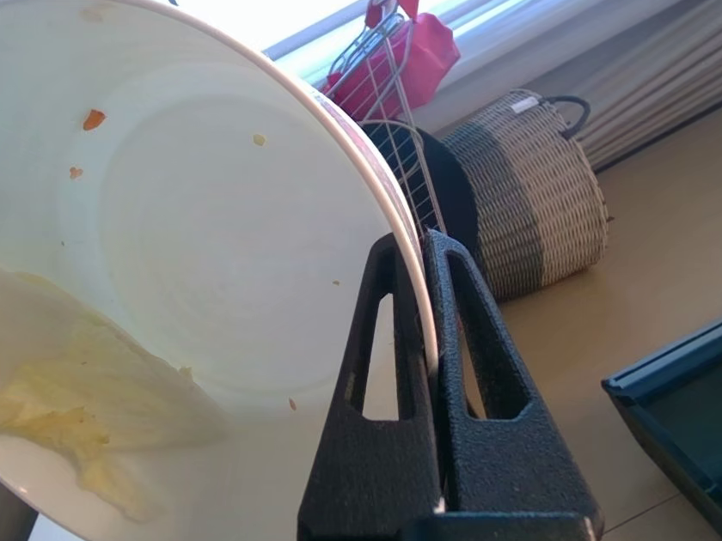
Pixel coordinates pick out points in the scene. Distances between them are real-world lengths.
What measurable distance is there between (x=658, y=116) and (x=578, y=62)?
0.259 meters

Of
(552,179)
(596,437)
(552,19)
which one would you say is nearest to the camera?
(596,437)

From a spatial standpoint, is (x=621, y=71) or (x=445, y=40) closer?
(x=445, y=40)

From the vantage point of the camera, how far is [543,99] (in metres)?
1.125

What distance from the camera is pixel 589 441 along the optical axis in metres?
0.858

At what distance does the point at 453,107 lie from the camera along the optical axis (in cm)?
125.5

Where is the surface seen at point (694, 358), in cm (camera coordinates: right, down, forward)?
(47.6, 12.6, 77.9)

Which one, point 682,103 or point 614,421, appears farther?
point 682,103

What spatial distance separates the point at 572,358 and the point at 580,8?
35.20 inches

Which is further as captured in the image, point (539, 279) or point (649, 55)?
point (649, 55)

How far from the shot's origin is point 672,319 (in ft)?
3.185

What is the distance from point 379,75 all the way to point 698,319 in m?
0.696

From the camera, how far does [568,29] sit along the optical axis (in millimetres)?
1373

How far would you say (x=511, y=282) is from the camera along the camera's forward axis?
1.115 metres

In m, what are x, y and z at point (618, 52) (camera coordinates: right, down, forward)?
(0.666, -0.563, 1.414)

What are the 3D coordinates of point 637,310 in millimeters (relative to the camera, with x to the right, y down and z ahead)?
(516, 75, 1024)

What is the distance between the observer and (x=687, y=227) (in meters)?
1.143

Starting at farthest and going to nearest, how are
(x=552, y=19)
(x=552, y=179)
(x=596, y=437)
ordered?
(x=552, y=19) > (x=552, y=179) > (x=596, y=437)

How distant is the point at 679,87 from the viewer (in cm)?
141.8

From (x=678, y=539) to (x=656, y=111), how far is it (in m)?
1.111

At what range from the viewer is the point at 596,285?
1126 mm

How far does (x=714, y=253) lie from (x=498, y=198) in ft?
1.409

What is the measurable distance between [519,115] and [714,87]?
725 mm
